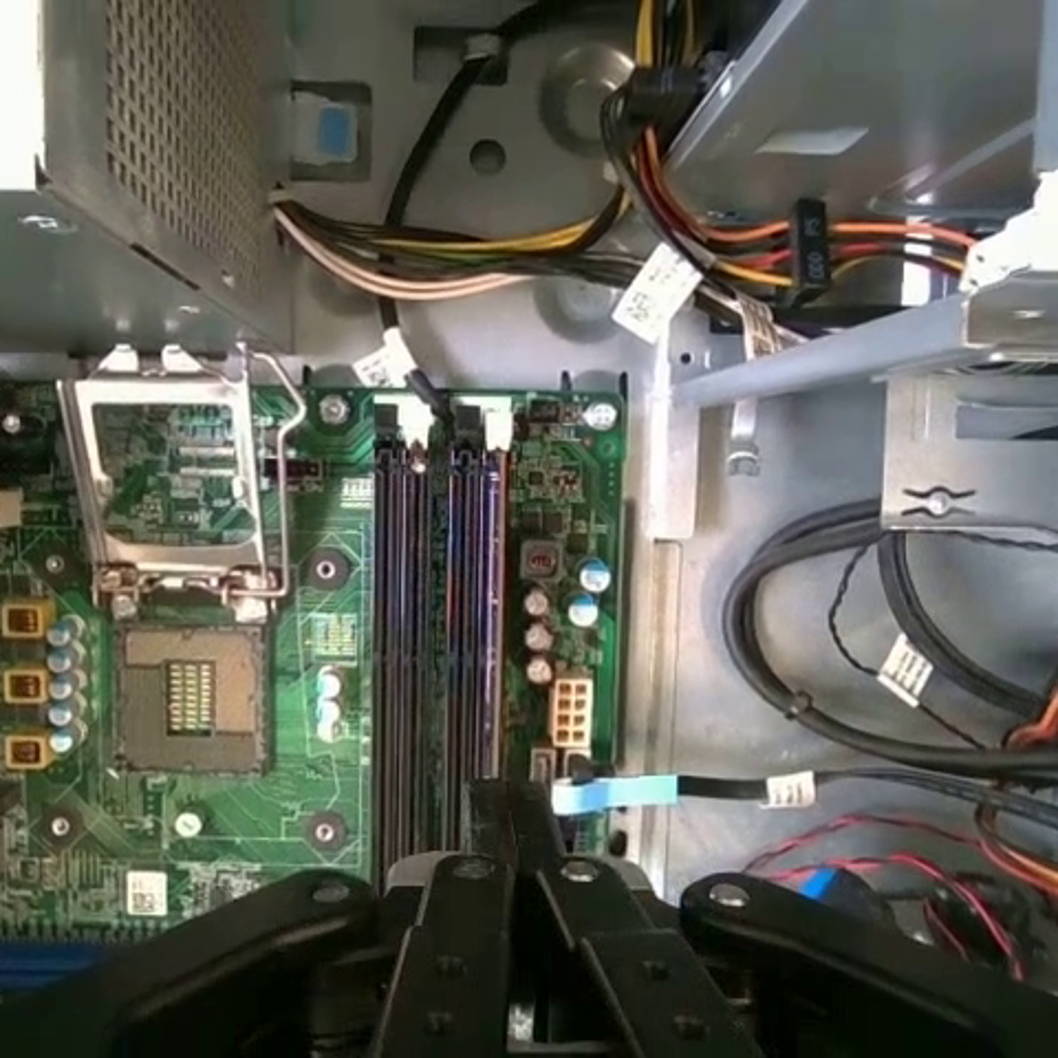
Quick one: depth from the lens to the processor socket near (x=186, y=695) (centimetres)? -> approximately 24.2 centimetres
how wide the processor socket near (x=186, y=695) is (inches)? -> approximately 1.6 inches
